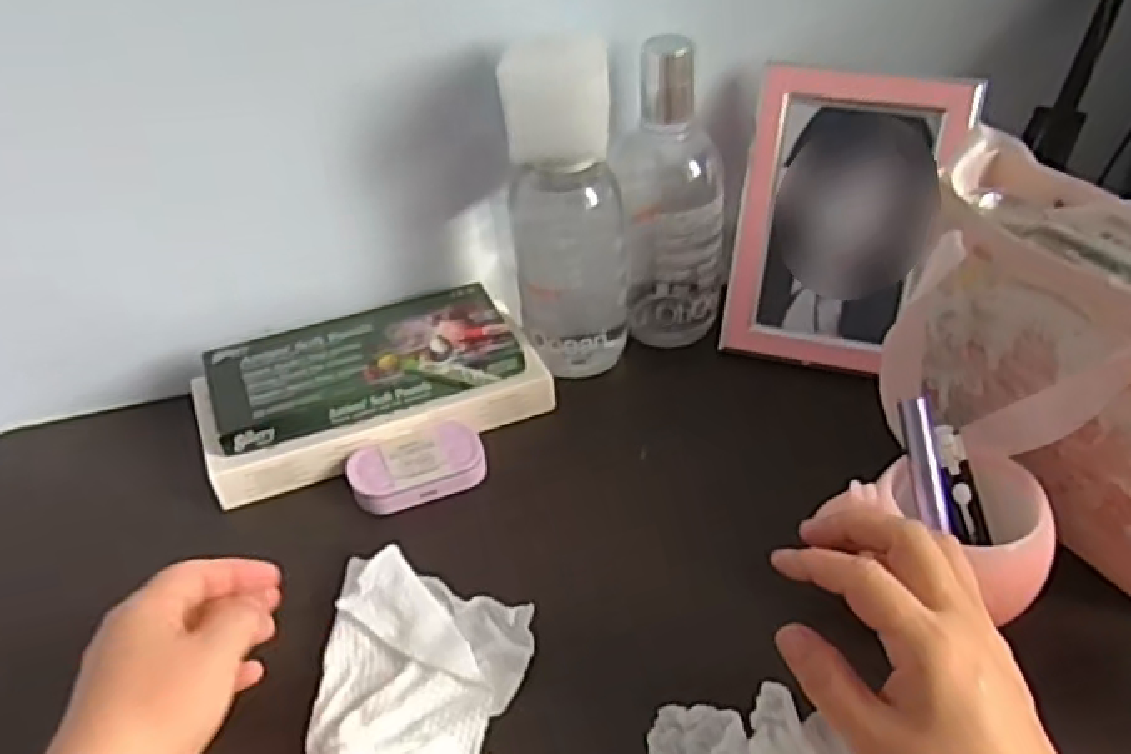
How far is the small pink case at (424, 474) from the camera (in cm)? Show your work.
Opposite edges: (351, 490), (483, 446)
Real size ≈ 8.4 cm
Apparent size = √((483 - 351)² + (490 - 446)²) = 139 px
Focal length ≈ 940 px
Distance from the camera = focal length × real size / apparent size = 940 × 8.4 / 139 = 56.8 cm
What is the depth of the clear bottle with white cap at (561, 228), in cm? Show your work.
Opposite edges: (548, 38), (583, 379)
Real size ≈ 21.4 cm
Apparent size = √((583 - 548)² + (379 - 38)²) = 343 px
Distance from the camera = focal length × real size / apparent size = 940 × 21.4 / 343 = 58.6 cm
